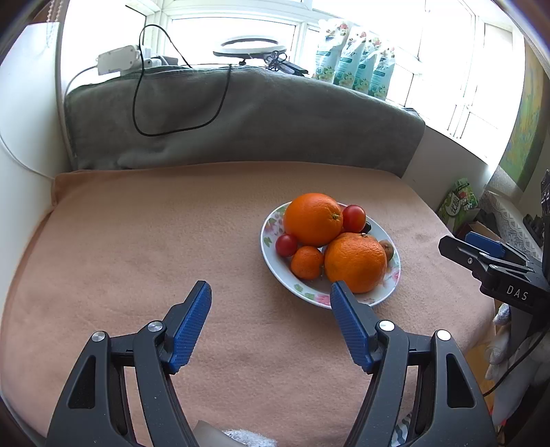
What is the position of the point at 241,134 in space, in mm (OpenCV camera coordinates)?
(-51, -163, 338)

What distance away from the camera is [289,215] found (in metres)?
0.239

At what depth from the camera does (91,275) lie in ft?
0.611

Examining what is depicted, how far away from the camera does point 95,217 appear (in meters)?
0.253

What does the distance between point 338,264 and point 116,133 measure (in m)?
0.426

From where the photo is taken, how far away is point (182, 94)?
27.2 centimetres

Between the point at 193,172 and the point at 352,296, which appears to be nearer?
the point at 352,296

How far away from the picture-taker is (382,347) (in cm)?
6.4

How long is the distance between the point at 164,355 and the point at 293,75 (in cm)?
42.6

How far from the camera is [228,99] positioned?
0.991 feet

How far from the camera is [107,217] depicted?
0.846ft

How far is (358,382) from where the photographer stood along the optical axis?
0.150m

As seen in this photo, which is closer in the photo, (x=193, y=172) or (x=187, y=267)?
(x=187, y=267)

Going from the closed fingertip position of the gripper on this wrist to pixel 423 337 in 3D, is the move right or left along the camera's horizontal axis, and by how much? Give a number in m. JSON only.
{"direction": "right", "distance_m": 0.065}

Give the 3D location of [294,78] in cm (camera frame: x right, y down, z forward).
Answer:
(4.1, -26.8, 30.7)

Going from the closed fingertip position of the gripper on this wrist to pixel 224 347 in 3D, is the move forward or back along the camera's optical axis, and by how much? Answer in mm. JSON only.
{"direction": "forward", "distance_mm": 36}

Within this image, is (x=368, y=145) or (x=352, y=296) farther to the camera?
(x=368, y=145)

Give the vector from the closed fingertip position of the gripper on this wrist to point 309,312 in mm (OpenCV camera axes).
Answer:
(40, 52, 74)

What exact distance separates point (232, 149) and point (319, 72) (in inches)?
14.33

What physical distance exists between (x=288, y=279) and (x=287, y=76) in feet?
1.102

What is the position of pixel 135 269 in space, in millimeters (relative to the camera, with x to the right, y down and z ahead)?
(-160, 48, 210)

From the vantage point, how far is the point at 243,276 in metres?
0.230

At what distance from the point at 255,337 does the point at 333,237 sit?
133 millimetres

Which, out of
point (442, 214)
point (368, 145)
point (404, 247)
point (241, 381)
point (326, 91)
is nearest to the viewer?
point (241, 381)

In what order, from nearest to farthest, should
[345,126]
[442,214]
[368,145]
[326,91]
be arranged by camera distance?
[326,91] < [345,126] < [368,145] < [442,214]

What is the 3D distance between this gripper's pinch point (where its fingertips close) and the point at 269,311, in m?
0.085

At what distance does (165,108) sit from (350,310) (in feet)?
1.220
